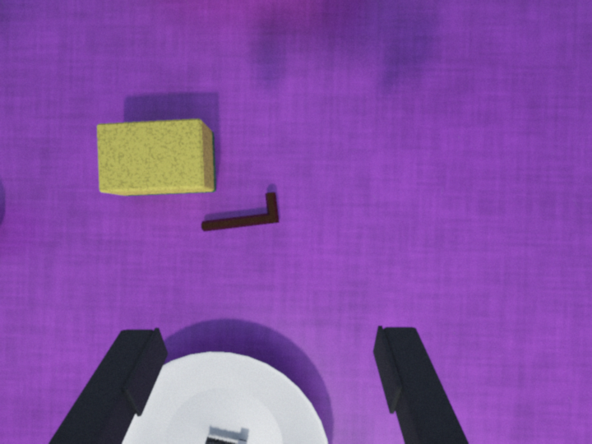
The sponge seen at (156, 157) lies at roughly 22.8 cm from the camera.
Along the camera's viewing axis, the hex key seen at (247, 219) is 25.3 cm out.
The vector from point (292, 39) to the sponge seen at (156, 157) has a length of 16.3 cm.
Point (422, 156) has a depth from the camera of 25.7 cm.
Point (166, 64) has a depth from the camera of 26.3 cm.
